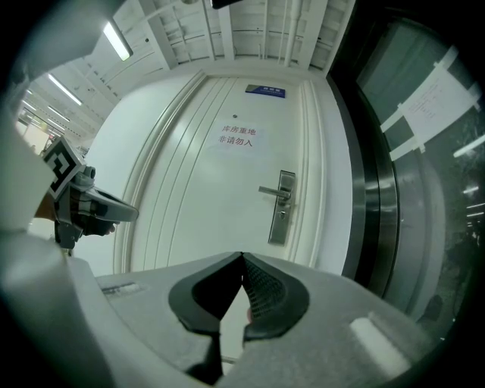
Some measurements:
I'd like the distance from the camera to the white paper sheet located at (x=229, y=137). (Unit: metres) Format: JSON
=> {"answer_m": 0.577}
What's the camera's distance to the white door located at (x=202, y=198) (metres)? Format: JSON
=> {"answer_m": 0.512}
